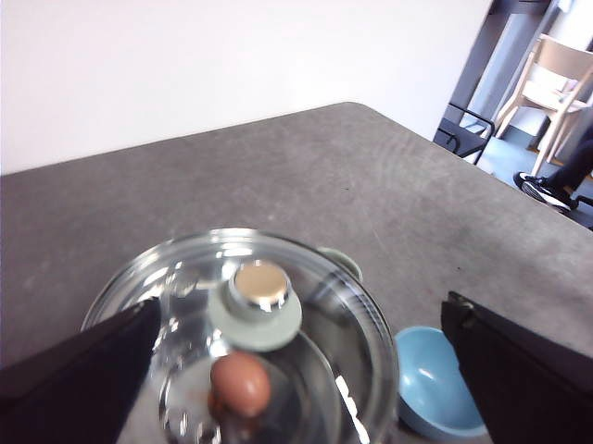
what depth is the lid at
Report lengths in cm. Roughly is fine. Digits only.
30
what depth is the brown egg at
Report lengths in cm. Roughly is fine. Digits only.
36
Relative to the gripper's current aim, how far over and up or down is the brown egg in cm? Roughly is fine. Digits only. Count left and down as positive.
+5, +18
